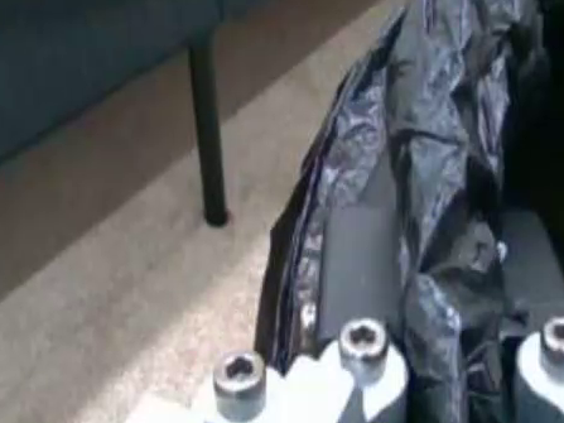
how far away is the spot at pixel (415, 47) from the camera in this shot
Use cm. 12.0 cm.
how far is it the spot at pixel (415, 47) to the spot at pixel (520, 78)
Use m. 0.032 m.
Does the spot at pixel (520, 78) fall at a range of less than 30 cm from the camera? Yes.
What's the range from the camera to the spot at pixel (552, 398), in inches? 3.2 in.
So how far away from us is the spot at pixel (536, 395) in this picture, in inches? 3.3 in.
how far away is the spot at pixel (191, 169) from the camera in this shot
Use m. 0.781 m.
